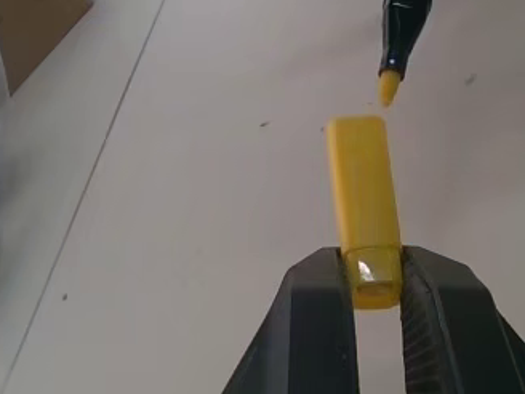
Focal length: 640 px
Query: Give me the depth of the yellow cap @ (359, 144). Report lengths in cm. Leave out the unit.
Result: 10.6
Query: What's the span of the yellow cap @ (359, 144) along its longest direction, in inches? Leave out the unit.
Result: 1.3
